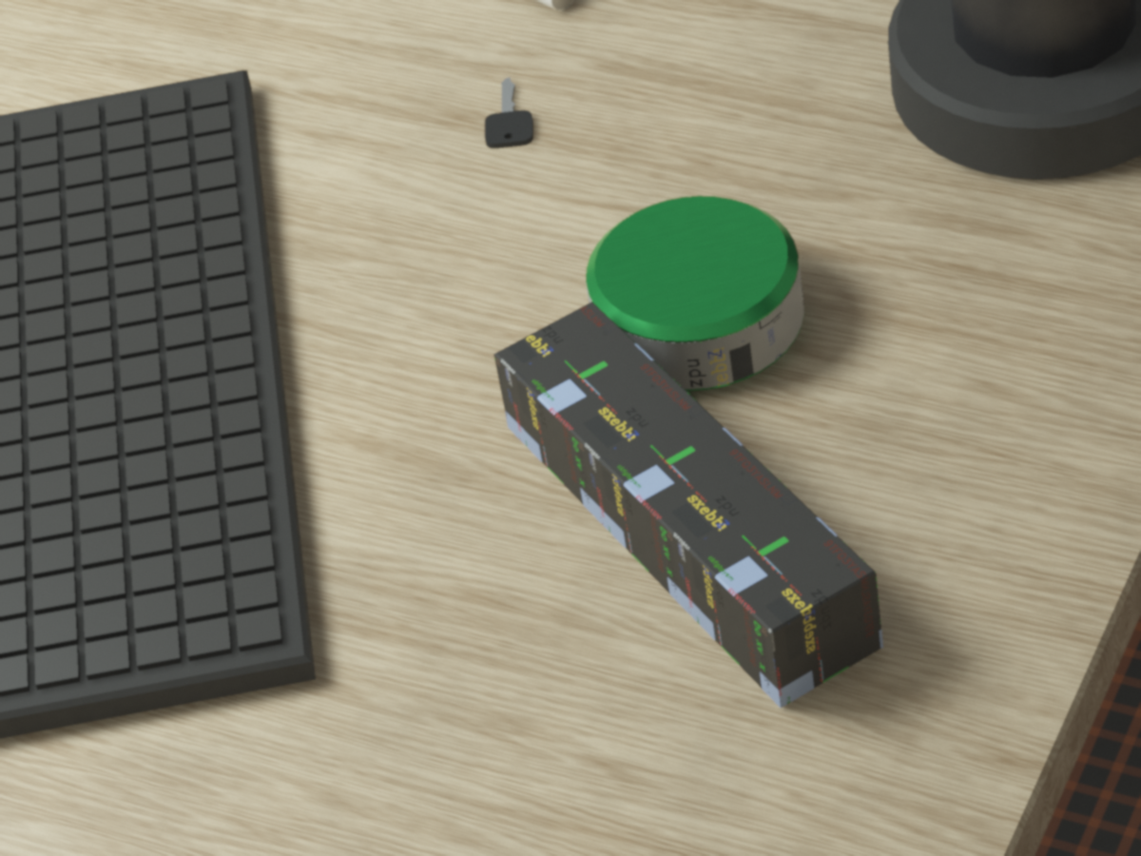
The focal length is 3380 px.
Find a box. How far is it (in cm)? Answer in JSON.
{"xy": [691, 504], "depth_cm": 123.4}
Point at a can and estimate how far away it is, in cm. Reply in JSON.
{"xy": [701, 287], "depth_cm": 132.6}
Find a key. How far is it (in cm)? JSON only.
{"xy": [509, 123], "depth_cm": 146.4}
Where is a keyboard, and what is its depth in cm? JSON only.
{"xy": [142, 412], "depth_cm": 134.3}
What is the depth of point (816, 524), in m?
1.22
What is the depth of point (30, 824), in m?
1.22
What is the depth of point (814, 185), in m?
1.41
